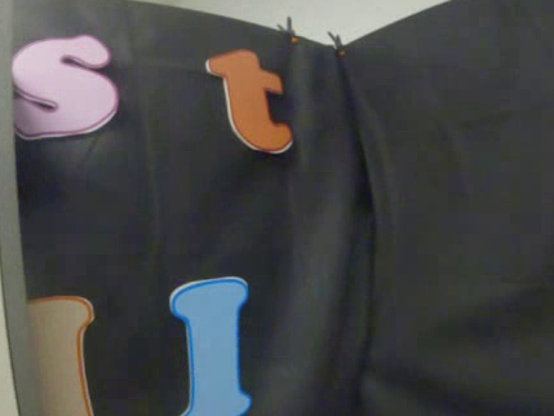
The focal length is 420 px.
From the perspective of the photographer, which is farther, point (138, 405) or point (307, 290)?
point (307, 290)

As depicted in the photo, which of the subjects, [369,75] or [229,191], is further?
[369,75]

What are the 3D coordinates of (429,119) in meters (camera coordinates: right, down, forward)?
(0.362, -0.235, 0.895)

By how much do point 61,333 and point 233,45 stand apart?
0.775m

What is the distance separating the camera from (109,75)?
0.673 metres

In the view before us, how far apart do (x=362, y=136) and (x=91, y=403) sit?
0.876 m

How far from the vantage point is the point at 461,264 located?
30.72 inches

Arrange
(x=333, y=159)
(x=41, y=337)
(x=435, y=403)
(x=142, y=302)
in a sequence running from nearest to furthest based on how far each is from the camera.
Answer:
(x=41, y=337), (x=142, y=302), (x=435, y=403), (x=333, y=159)

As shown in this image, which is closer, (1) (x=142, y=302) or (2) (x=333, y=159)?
(1) (x=142, y=302)

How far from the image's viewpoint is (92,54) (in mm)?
663

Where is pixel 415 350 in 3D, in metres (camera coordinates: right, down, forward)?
(0.308, 0.302, 0.794)

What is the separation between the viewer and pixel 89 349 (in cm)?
53.4

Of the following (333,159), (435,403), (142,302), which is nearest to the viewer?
(142,302)

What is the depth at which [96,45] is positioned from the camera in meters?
0.678

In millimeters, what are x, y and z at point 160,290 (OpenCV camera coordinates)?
(-182, 147, 624)

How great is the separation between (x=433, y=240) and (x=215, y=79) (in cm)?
56.1

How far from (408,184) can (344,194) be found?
6.09 inches

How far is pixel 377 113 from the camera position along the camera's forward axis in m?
0.993

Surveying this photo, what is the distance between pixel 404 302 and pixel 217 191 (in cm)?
46.3

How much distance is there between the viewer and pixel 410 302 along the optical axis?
83.1cm

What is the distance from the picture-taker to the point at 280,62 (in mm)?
962

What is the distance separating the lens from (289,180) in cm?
84.2

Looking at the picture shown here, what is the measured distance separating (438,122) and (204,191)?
0.562 metres
